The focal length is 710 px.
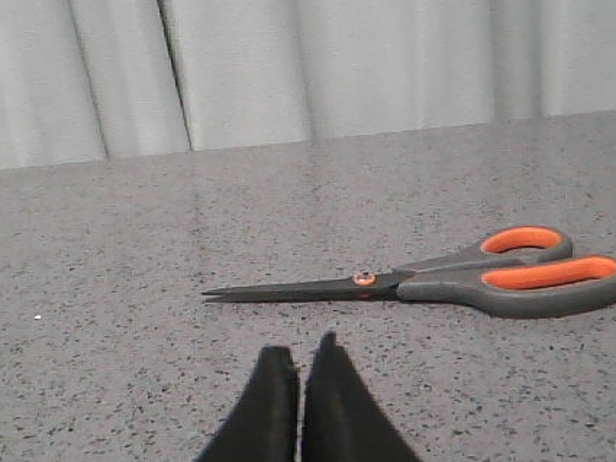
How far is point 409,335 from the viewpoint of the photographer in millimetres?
318

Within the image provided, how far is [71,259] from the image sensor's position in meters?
0.425

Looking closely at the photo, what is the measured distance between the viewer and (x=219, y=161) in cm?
58.1

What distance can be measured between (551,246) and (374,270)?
8.9cm

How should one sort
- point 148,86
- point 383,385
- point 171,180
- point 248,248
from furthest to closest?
point 148,86
point 171,180
point 248,248
point 383,385

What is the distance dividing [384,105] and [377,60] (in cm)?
3.9

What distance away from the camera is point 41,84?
1.893 ft

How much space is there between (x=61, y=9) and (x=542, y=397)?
0.468 metres

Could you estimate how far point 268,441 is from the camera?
0.278 ft

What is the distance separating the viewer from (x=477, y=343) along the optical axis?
0.307 m

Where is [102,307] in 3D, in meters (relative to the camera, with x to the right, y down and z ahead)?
(-0.105, 0.039, 0.366)

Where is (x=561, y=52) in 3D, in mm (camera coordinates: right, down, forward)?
(209, -147, 588)

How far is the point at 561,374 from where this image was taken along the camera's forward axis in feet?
0.928

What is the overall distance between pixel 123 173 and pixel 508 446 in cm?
40.5

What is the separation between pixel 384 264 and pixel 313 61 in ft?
0.908

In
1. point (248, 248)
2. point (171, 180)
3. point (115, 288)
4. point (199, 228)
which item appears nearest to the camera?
point (115, 288)

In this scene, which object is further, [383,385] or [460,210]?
[460,210]

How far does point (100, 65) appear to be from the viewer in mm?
582

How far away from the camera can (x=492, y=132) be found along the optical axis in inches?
23.06

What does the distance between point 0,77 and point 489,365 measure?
46.2 centimetres

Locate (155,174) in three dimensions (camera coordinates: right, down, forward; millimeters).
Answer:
(-120, -45, 563)

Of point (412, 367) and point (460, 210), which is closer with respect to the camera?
point (412, 367)
